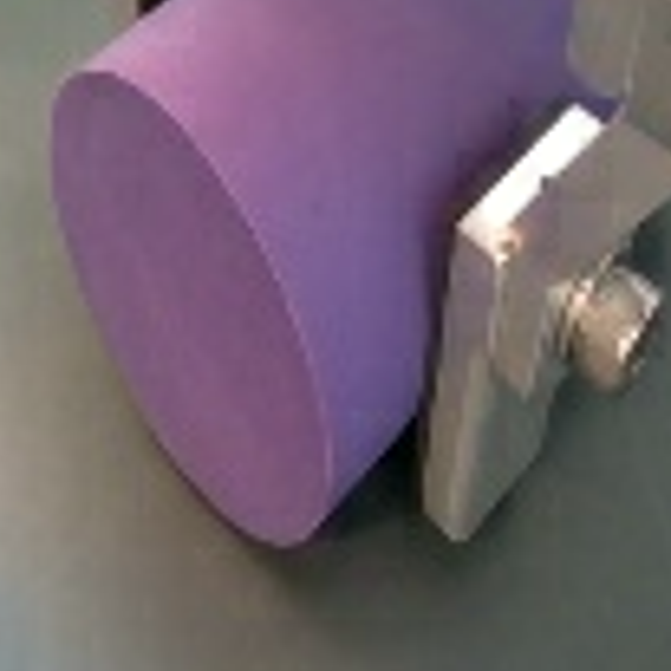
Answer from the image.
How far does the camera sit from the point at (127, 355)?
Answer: I'd say 0.145 m.
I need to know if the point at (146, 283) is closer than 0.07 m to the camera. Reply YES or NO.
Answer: NO
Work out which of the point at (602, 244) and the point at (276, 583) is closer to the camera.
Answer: The closer one is the point at (602, 244).
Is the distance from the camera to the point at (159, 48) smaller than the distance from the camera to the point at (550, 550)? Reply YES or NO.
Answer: YES
